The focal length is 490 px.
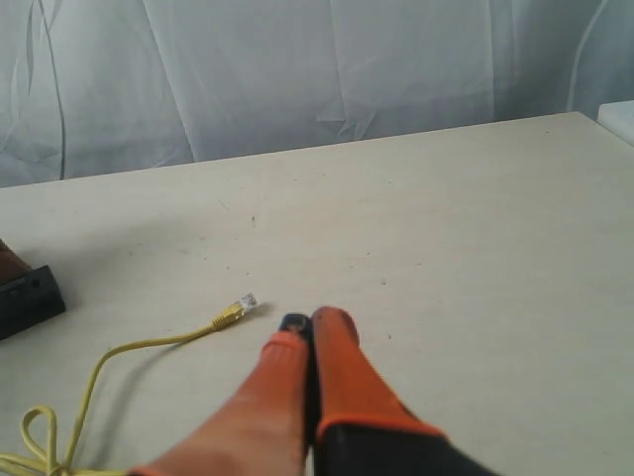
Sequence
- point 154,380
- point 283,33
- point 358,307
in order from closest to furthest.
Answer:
point 154,380, point 358,307, point 283,33

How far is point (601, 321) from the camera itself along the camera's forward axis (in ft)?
1.169

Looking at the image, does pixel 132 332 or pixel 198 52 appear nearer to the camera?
pixel 132 332

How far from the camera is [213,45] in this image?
683 mm

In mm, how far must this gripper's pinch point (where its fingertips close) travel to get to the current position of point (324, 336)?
19

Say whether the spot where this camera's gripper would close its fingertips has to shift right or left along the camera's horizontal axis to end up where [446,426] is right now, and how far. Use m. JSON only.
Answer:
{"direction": "right", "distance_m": 0.080}

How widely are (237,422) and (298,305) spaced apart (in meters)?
0.340

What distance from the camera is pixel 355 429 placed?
0.070 m

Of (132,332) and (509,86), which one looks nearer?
(132,332)

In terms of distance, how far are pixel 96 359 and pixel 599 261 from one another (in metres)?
0.417

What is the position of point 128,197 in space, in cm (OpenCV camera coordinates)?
(-23.8, -2.5, 62.4)

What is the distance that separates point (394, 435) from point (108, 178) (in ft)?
2.258

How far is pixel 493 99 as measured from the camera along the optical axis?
731 mm

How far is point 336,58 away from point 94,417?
0.540 meters

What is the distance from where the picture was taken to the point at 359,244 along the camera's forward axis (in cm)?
47.5

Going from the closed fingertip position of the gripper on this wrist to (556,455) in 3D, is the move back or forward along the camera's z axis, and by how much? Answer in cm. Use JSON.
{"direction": "forward", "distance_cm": 15.7}

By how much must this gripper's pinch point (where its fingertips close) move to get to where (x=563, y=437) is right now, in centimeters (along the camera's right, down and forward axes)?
(14.4, 9.6, 16.6)

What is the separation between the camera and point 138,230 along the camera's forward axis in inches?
21.66

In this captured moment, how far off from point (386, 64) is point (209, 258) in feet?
1.297

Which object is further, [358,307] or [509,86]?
[509,86]

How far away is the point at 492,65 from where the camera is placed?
0.705 metres

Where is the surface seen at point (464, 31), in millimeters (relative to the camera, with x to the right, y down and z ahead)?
(205, -257, 679)

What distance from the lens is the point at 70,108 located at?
73.0cm

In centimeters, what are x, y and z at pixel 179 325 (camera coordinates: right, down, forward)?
(-11.3, 9.0, 40.7)

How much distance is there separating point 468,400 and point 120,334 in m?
0.275

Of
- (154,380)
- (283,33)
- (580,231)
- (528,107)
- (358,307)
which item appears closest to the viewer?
(154,380)

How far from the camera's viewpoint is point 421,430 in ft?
0.233
